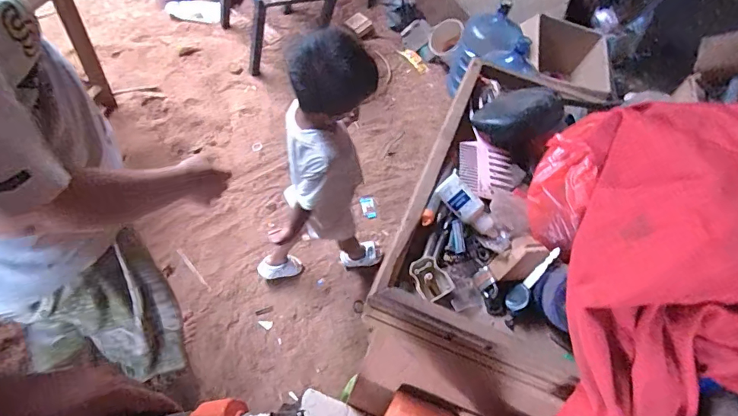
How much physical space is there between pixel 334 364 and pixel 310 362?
2.90 inches

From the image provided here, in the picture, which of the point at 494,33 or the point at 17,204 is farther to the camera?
the point at 494,33

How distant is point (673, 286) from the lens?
0.325 m

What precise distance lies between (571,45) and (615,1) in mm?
259

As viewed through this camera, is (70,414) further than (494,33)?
No

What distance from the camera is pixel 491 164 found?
1.791ft

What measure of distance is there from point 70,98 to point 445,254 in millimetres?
593

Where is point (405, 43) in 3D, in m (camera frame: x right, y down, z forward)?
(0.188, -0.834, 2.265)

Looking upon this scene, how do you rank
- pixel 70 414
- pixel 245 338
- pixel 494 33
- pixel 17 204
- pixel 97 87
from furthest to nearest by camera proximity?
pixel 494 33
pixel 97 87
pixel 245 338
pixel 17 204
pixel 70 414

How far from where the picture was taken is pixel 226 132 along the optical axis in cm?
184.9

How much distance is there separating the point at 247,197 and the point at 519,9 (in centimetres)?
155.2

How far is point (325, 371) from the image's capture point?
1.366 meters

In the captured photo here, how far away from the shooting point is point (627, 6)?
193.3cm

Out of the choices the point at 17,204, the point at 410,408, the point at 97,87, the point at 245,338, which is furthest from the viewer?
the point at 97,87

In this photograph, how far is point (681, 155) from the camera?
1.161ft

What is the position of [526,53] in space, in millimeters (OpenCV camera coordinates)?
(573, -561, 1623)

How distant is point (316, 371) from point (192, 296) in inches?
18.77

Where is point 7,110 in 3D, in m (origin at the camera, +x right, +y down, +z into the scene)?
(-0.345, -0.093, 0.425)

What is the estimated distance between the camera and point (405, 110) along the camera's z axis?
2074 mm

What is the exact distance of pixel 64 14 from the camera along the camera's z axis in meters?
1.406

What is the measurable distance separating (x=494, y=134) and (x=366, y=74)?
1.322 ft

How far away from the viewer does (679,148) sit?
35.9cm

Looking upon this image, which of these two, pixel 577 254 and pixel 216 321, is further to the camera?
pixel 216 321
